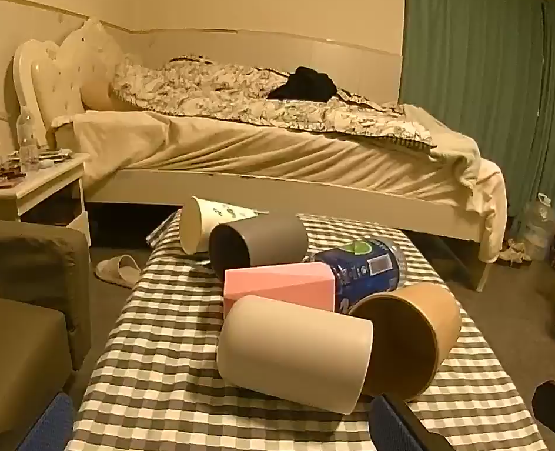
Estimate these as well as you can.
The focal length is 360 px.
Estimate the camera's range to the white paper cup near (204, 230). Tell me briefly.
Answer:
Measured from the camera, the white paper cup near (204, 230) is 15.8 inches away.
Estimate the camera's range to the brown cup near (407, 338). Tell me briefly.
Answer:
Measured from the camera, the brown cup near (407, 338) is 12.0 inches away.
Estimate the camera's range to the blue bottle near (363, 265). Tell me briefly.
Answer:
Measured from the camera, the blue bottle near (363, 265) is 13.4 inches away.
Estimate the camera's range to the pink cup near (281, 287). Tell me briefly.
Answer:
Measured from the camera, the pink cup near (281, 287) is 11.7 inches away.
